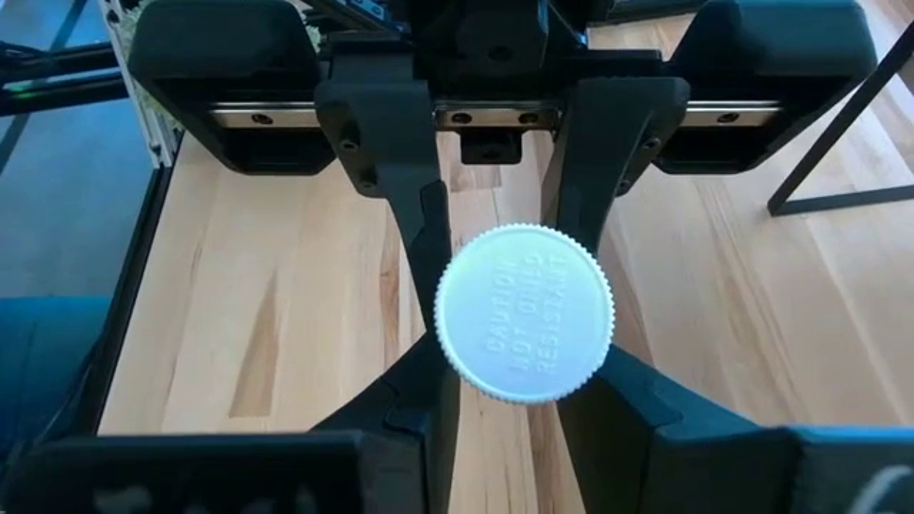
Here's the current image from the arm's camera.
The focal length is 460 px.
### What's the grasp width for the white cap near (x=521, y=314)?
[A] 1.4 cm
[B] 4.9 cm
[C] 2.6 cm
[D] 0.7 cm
C

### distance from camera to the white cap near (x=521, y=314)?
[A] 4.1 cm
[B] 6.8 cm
B

